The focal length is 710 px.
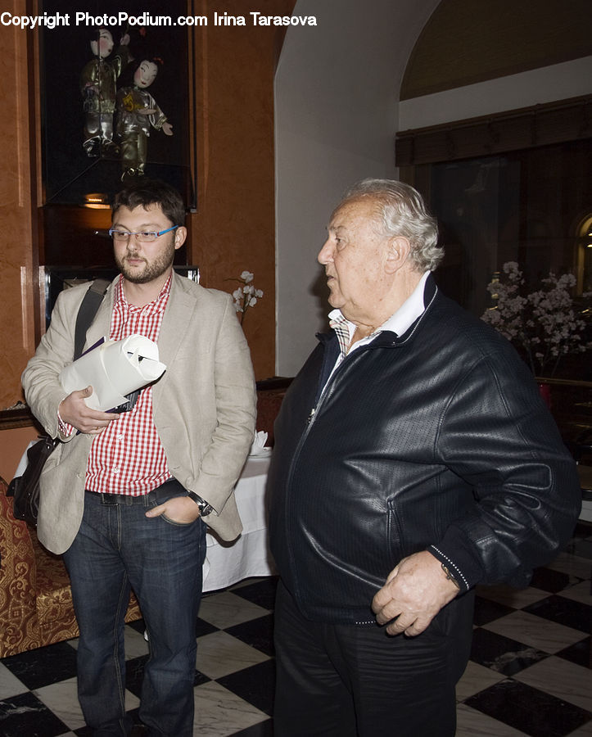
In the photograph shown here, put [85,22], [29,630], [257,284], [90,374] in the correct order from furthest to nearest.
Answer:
[257,284] → [85,22] → [29,630] → [90,374]

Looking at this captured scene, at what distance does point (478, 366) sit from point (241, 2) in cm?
465

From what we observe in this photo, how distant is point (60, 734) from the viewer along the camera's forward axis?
8.03ft

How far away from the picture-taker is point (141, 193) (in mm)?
2082

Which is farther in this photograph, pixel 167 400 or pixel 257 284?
pixel 257 284

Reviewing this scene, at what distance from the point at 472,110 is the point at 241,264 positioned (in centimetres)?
227

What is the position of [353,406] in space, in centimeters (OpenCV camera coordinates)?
(12, 8, 145)

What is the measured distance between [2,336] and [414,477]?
342cm

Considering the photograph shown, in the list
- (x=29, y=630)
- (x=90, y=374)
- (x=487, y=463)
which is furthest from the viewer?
(x=29, y=630)

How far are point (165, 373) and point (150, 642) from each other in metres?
0.82

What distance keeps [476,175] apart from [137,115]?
2.86 meters

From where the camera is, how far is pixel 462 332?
1397 mm

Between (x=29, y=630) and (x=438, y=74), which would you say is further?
(x=438, y=74)

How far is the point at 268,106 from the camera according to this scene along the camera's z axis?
5363 mm

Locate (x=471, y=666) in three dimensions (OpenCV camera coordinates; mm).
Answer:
(731, 1245, 2980)

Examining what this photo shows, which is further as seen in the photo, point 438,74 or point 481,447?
point 438,74

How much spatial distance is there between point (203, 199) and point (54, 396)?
3.27 meters

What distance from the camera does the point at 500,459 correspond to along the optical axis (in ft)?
4.32

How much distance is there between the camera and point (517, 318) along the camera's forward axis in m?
5.48

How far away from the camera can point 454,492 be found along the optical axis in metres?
1.45

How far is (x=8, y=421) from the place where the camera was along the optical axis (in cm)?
403

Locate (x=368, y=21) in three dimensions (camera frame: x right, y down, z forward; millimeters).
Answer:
(572, -2752, 5668)

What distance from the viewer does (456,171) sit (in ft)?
19.7
